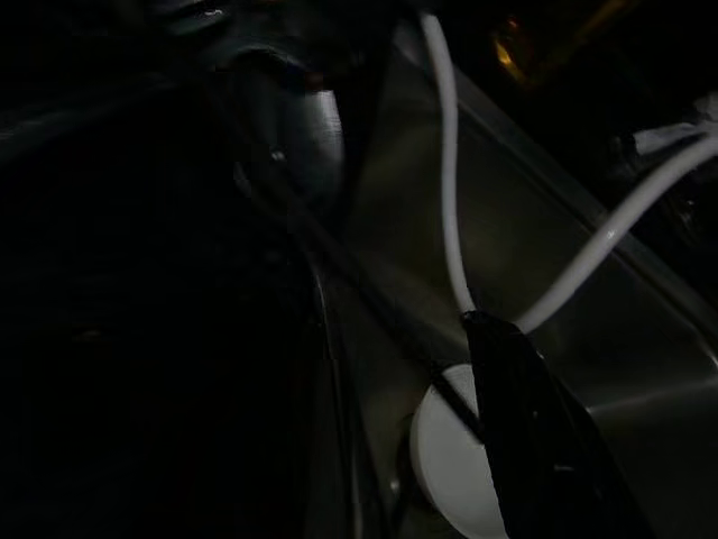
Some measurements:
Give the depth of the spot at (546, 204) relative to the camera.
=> around 0.384 m
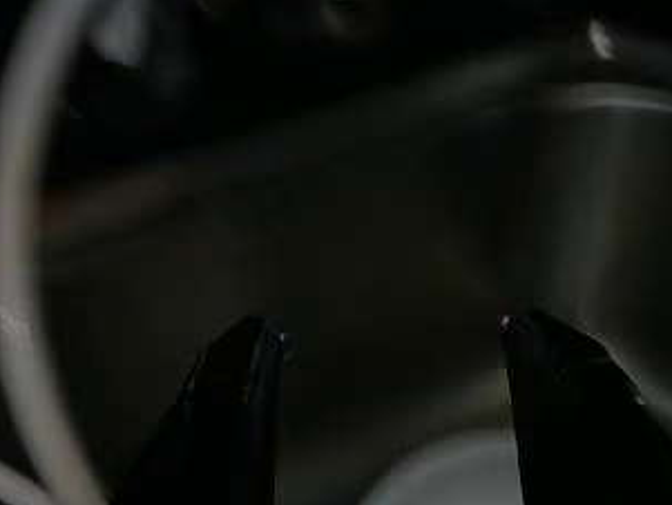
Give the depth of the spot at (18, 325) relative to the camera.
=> around 0.220 m
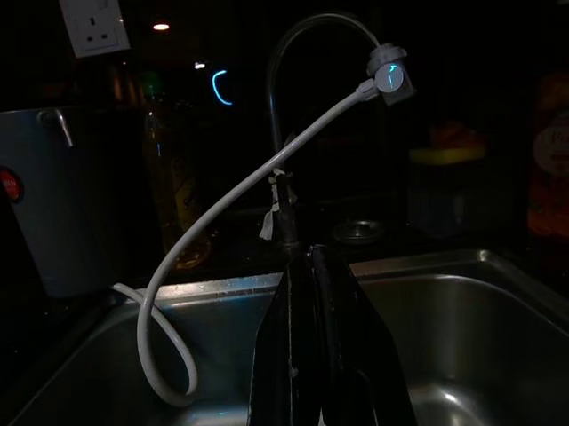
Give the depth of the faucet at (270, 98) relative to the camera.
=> around 0.468 m
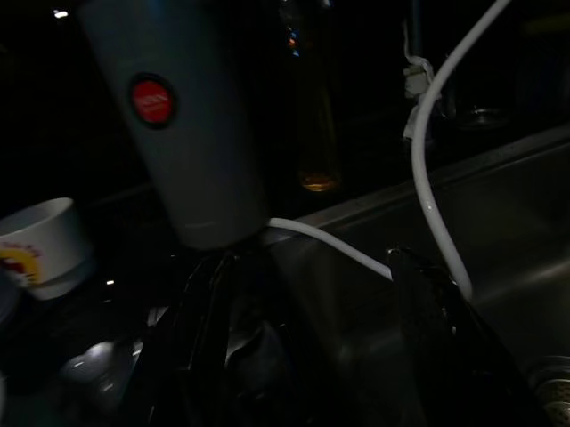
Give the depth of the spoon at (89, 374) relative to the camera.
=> around 0.232 m
